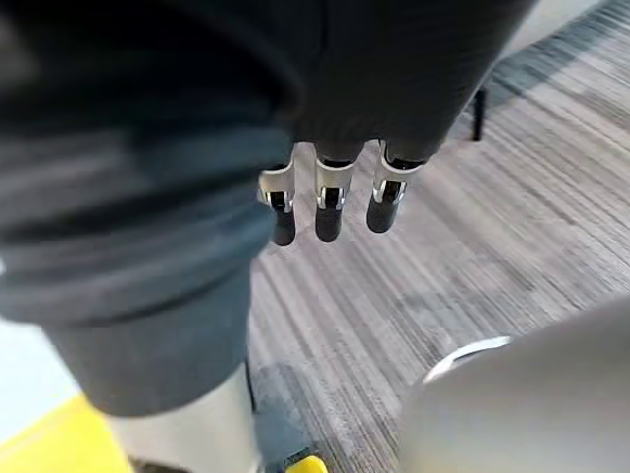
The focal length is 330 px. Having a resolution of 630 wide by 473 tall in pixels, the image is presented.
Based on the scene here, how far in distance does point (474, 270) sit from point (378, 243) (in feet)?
0.577

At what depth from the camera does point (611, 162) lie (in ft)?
1.838

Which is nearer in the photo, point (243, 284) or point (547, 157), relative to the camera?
point (243, 284)

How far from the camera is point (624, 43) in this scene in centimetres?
63.1

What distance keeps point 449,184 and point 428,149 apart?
59.6 cm

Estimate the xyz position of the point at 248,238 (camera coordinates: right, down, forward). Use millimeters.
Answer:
(-12, 0, 60)

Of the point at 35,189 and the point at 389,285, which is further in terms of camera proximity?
the point at 389,285

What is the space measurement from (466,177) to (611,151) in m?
0.227

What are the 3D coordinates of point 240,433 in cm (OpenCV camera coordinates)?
(-1.6, 4.2, 6.8)

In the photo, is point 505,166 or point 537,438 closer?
point 537,438

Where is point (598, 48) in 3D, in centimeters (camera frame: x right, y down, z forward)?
(54.7, -36.3, 64.7)

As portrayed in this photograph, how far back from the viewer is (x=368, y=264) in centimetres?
64.2

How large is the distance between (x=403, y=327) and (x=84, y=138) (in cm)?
58.9

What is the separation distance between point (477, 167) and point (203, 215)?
684mm

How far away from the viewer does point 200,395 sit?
5.8 cm

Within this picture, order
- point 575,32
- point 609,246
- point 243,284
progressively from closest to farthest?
point 243,284 < point 609,246 < point 575,32

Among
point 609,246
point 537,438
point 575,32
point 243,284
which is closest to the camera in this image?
point 243,284

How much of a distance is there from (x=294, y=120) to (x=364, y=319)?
0.573 m

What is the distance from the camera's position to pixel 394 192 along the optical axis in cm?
15.4

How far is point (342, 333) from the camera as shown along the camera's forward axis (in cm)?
60.7

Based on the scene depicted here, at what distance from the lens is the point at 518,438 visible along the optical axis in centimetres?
13.9

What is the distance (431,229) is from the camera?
0.624 m

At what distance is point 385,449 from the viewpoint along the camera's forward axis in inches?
20.01
